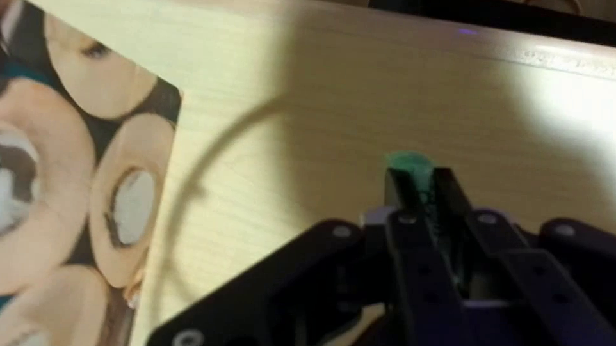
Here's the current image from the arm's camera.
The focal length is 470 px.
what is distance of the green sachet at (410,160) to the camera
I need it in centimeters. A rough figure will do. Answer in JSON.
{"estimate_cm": 17}

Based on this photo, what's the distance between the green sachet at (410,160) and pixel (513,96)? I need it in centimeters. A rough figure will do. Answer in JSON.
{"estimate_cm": 15}

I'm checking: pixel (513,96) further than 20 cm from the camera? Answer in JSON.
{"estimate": true}

